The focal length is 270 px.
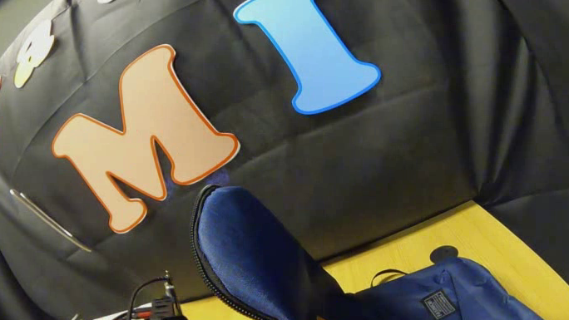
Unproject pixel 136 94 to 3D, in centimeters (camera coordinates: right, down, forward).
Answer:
(-27.5, -15.2, 43.0)

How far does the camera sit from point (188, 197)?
474 mm

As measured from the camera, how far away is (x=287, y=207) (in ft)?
1.55

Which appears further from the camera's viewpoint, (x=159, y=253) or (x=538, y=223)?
(x=159, y=253)

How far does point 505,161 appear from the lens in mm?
393

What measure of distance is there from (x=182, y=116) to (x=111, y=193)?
252mm

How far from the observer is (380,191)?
1.483 ft

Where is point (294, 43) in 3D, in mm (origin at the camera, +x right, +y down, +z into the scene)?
(11, -219, 400)

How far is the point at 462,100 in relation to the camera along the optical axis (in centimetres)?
38.6

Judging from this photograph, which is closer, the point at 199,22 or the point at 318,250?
the point at 199,22

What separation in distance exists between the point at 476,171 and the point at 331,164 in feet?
0.96

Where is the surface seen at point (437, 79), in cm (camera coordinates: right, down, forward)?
(24.9, -17.0, 38.2)

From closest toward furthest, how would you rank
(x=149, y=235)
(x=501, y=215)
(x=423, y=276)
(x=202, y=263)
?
1. (x=202, y=263)
2. (x=423, y=276)
3. (x=501, y=215)
4. (x=149, y=235)

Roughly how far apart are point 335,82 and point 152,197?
409 mm

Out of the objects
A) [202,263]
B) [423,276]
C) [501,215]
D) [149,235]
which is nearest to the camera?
[202,263]

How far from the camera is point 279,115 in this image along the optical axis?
0.43 meters

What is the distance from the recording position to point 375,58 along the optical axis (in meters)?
0.39

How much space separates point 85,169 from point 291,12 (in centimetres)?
53.8

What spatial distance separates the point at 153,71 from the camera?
423 millimetres

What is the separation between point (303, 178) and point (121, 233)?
44.3cm

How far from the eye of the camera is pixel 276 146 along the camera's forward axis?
17.32 inches

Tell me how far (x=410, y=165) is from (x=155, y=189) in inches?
18.77

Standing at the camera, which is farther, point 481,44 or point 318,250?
point 318,250
